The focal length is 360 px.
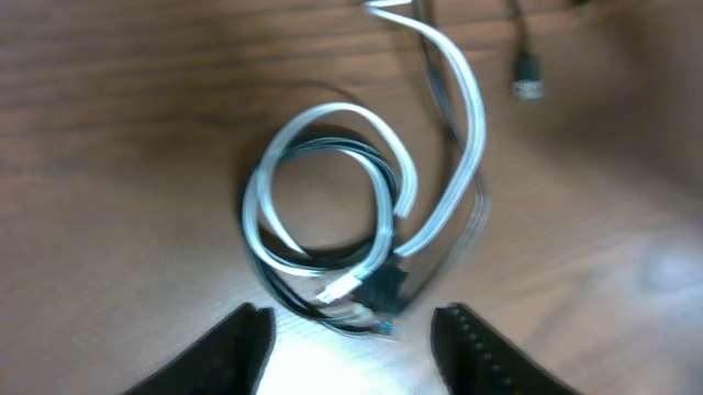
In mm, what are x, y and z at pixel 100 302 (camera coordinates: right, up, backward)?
(-133, -55, -185)

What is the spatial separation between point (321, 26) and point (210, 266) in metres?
0.160

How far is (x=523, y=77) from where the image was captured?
26.9cm

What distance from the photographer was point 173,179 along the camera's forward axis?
0.197 meters

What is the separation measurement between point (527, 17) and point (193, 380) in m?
0.318

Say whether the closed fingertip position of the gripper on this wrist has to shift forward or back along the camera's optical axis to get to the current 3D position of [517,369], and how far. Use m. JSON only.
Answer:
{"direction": "back", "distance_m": 0.033}

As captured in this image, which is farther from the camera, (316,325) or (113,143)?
(316,325)

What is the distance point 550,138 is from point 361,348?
21.1cm

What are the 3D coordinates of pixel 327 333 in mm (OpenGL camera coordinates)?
(-16, -83, -219)

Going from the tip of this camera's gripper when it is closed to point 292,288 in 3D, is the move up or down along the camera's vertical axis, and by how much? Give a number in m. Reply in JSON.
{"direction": "down", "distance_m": 0.020}

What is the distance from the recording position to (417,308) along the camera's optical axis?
237 mm

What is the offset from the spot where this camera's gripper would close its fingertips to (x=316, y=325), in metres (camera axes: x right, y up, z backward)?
(-0.022, -0.044, -0.122)

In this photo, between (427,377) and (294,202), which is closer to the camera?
(294,202)

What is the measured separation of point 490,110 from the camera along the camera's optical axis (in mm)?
260

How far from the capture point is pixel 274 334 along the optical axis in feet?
0.688

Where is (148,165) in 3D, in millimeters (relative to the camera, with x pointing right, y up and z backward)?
(-112, 18, -194)

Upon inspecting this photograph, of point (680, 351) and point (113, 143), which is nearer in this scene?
point (113, 143)

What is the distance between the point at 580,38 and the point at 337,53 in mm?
208

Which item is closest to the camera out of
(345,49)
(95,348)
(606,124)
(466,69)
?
(95,348)

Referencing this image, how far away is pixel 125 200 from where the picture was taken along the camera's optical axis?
190 mm

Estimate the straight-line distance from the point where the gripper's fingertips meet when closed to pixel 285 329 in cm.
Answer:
13.1

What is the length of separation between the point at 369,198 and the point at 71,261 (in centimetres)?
16.6

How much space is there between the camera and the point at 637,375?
293mm

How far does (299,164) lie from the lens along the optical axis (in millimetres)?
218

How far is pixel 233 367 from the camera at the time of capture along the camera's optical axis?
0.253 ft

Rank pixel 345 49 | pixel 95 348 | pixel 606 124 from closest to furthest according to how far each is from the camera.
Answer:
pixel 95 348 → pixel 345 49 → pixel 606 124

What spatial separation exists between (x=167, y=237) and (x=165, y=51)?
0.342 ft
